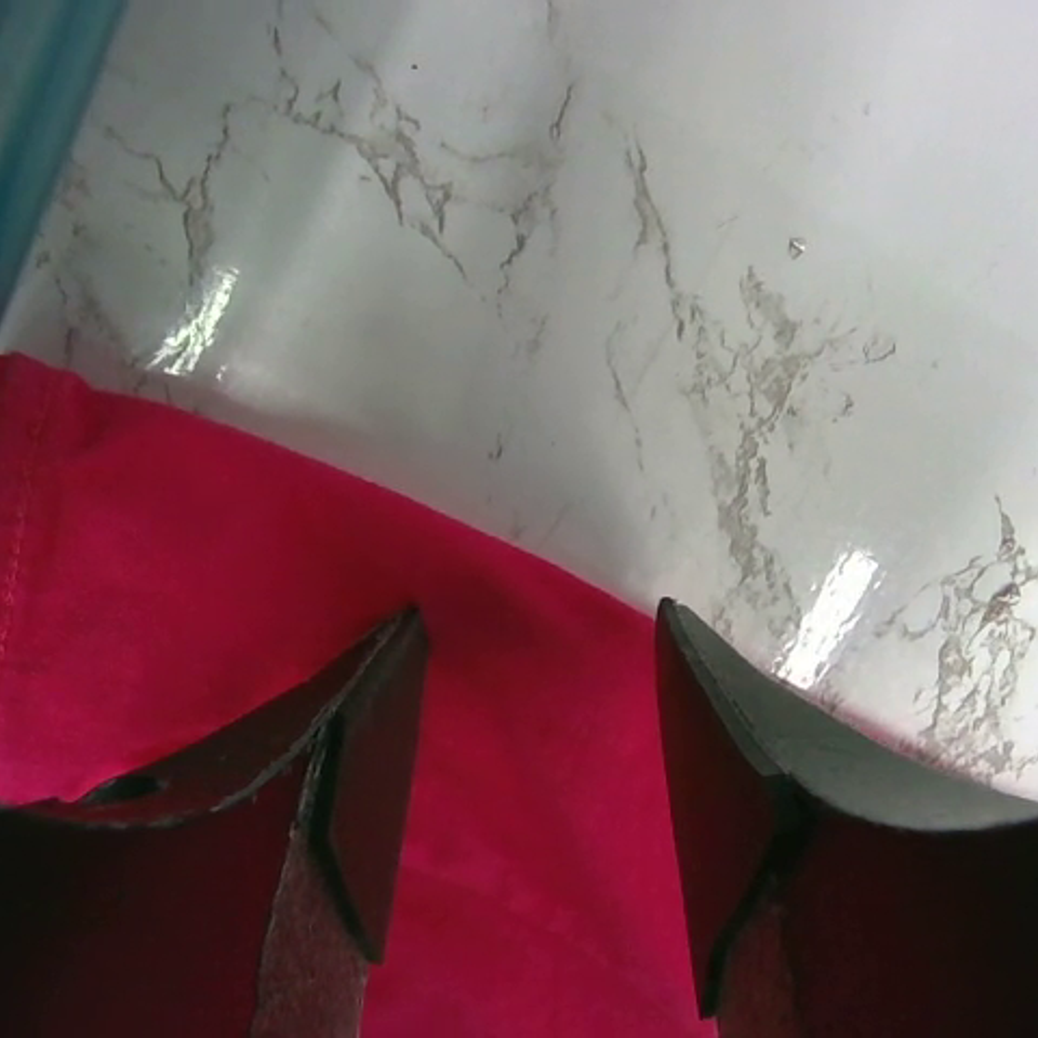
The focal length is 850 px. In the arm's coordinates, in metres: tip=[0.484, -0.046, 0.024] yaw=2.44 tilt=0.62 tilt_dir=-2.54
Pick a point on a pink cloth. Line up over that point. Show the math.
Pink cloth: at (130, 571)
Going straight down, the gripper lands at: (531, 618)
Error right in the image ≈ -0.065 m
Error up in the image ≈ 0.015 m
Image right, in the arm's axes = (cos(yaw), sin(yaw)) = (cos(2.44), sin(2.44)) = (-0.764, 0.645)
Image up, in the arm's axes = (-sin(yaw), cos(yaw)) = (-0.645, -0.764)
Move = error right * image right + error up * image up = -0.065 * (-0.764, 0.645) + 0.015 * (-0.645, -0.764) = (0.040, -0.053) m
New position = tip + move = (0.484, -0.046) + (0.040, -0.053) = (0.524, -0.099) m
Length of the move = sqrt(0.040^2 + (-0.053)^2) = 0.066 m
Lined up before the move (within 0.02 m)? 0.066 >= 0.02, so no
